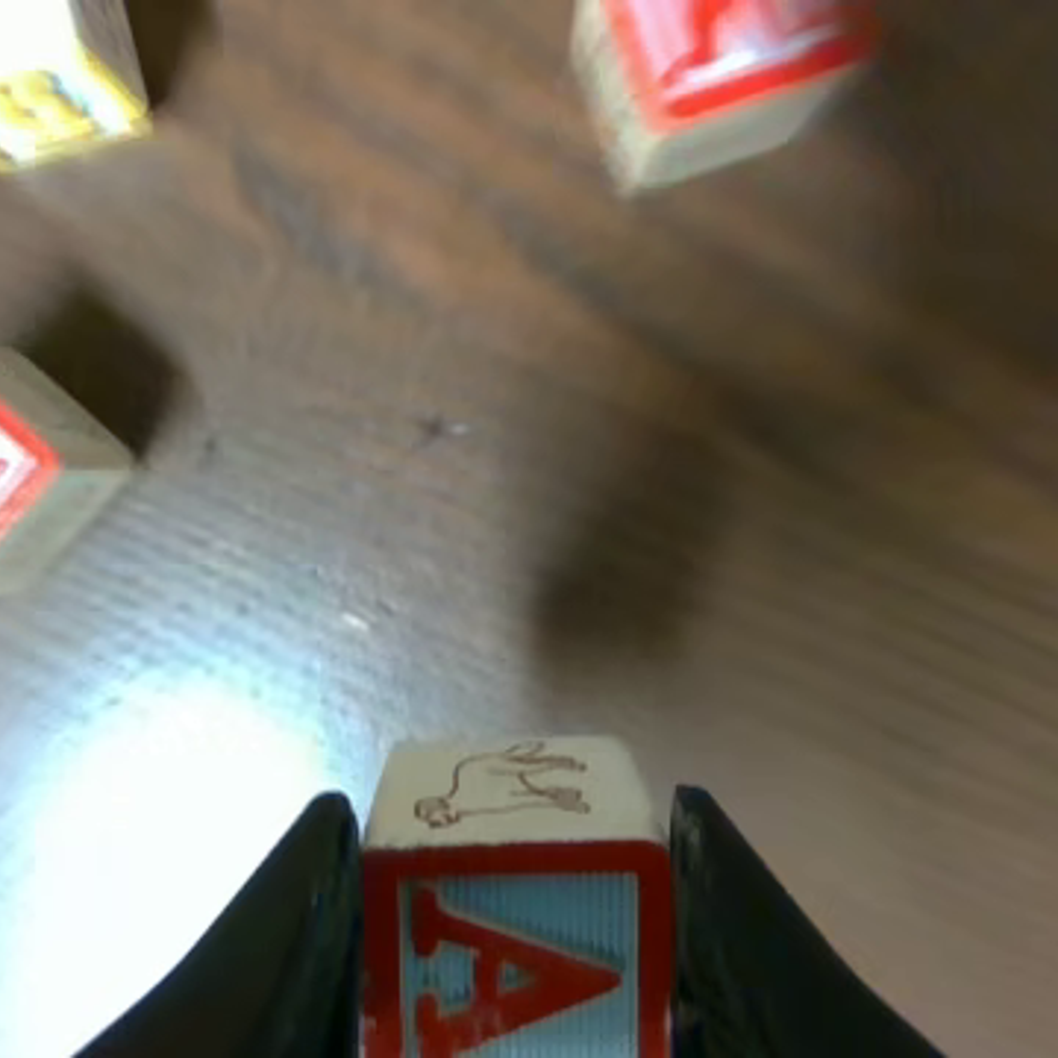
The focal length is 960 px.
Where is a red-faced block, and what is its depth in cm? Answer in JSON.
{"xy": [515, 847], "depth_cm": 8.0}
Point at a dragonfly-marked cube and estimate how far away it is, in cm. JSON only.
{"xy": [7, 72], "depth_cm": 13.2}
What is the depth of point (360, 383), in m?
0.161
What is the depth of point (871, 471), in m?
0.161
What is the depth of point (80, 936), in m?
0.167
